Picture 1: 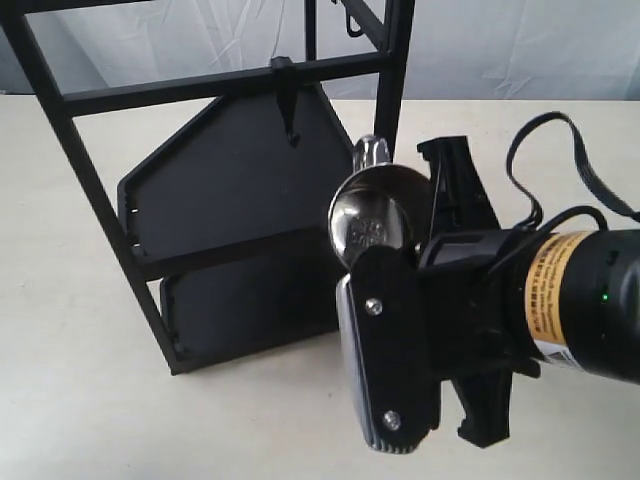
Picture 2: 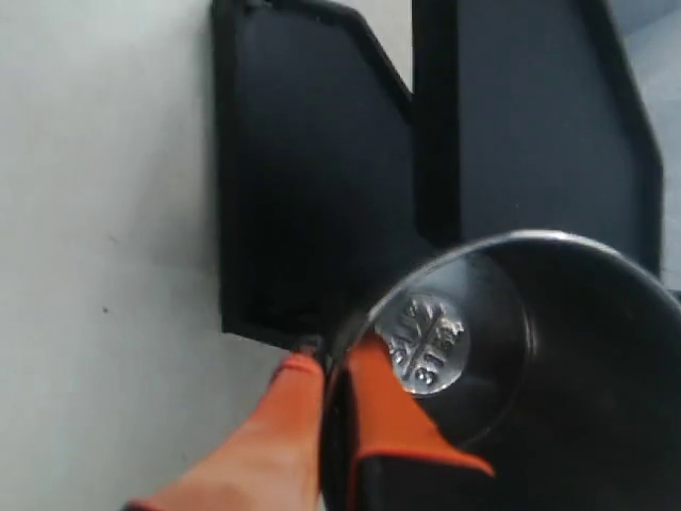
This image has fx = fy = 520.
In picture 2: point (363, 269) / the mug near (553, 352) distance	25.7 centimeters.
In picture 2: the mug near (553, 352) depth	15.4 centimeters.
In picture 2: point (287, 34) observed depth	35.0 centimeters.
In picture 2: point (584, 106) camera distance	30.7 centimeters.
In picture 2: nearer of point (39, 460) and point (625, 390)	Point (625, 390).
